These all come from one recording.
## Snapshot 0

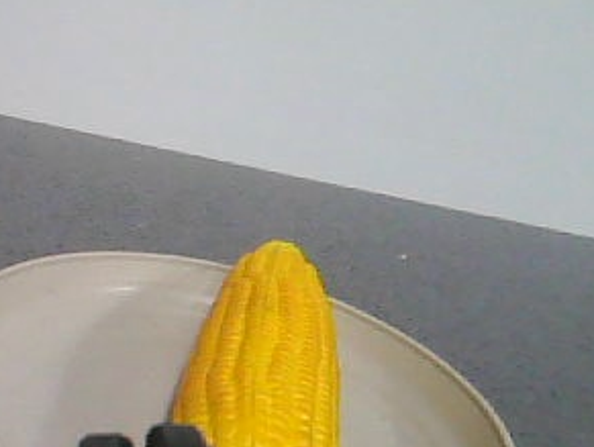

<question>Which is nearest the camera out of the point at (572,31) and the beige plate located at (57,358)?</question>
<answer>the beige plate located at (57,358)</answer>
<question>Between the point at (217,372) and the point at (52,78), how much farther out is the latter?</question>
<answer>0.346 m</answer>
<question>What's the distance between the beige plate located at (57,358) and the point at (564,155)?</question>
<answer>0.463 m</answer>
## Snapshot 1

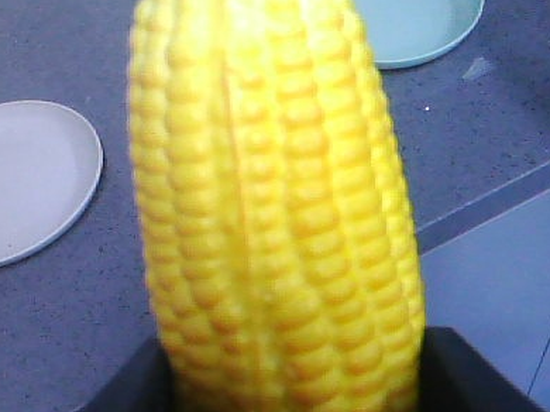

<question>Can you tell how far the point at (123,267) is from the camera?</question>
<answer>0.600 m</answer>
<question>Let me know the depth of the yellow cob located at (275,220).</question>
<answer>0.094 m</answer>
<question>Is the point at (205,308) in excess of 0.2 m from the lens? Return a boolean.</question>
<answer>false</answer>
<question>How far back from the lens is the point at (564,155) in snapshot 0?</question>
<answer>0.731 m</answer>
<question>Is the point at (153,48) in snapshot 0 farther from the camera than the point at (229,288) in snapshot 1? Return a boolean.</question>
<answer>true</answer>
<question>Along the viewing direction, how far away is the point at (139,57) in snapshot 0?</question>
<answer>0.667 m</answer>
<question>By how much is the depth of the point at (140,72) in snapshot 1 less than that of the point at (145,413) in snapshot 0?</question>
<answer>0.255 m</answer>
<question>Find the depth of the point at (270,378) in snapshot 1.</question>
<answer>0.098 m</answer>
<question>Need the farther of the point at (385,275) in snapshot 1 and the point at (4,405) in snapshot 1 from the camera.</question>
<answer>the point at (4,405) in snapshot 1</answer>
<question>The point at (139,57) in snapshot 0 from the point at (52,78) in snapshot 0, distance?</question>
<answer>0.061 m</answer>
